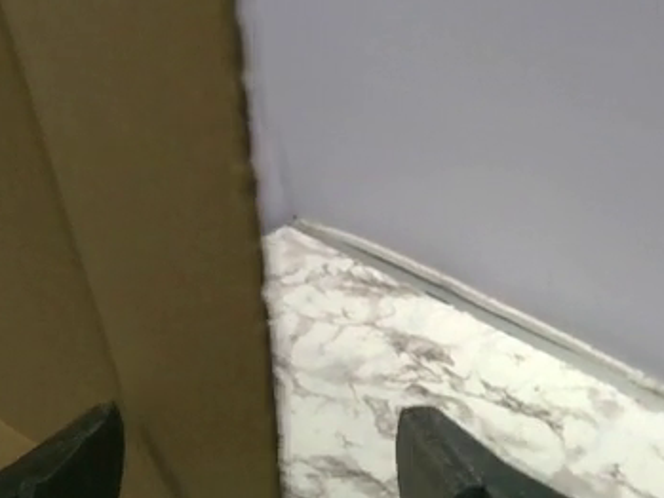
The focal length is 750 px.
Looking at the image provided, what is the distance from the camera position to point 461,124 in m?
0.794

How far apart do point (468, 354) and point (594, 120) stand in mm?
277

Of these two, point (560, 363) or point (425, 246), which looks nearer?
point (560, 363)

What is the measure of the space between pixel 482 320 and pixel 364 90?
30.2 cm

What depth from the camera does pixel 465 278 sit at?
0.912 metres

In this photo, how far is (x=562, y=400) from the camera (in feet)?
2.358

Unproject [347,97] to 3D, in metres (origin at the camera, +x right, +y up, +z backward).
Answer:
(0.018, 0.183, -0.943)

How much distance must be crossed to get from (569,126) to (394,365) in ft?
1.000

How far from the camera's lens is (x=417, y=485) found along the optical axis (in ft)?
0.407

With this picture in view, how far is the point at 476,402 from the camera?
74.1 cm

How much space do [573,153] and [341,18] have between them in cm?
32.7

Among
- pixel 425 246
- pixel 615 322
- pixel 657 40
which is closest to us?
pixel 657 40

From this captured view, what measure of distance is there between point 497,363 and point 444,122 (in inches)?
10.25

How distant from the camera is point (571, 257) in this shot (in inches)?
29.48

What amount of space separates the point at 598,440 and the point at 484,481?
624 millimetres

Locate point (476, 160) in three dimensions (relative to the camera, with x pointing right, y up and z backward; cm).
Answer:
(14.9, 9.0, -79.9)

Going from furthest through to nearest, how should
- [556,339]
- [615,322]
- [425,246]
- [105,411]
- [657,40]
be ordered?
[425,246], [556,339], [615,322], [657,40], [105,411]

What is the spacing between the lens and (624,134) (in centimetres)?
63.3

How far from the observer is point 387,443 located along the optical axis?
718 millimetres

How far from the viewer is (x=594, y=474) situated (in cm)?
63.5

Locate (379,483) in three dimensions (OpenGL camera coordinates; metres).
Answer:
(0.044, -0.217, -0.677)

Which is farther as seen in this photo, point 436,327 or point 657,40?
point 436,327

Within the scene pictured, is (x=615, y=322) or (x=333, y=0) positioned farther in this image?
(x=333, y=0)
